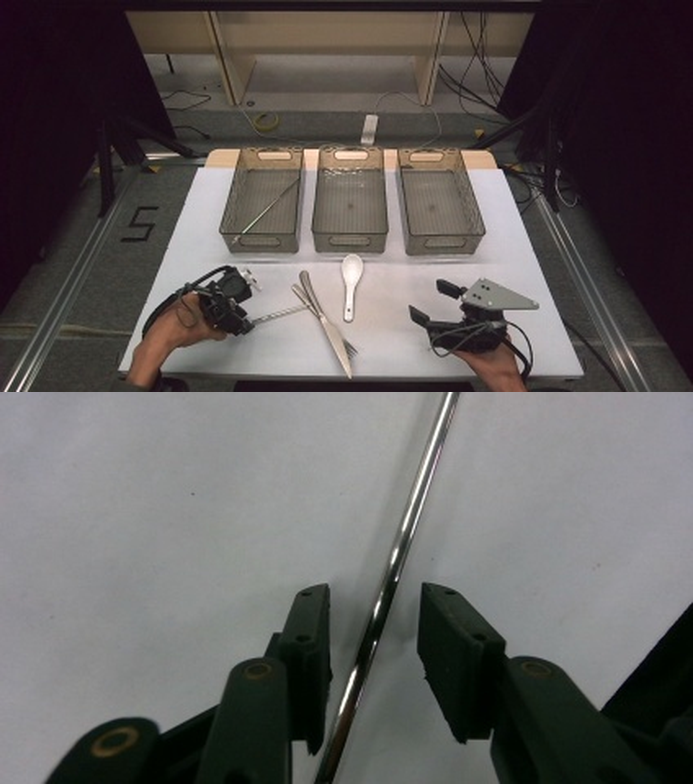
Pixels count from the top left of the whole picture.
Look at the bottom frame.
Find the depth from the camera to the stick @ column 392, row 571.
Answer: about 114 millimetres
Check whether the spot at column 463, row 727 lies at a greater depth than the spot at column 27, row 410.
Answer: no
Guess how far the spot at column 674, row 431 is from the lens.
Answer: about 114 millimetres
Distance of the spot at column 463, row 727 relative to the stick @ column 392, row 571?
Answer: about 54 millimetres
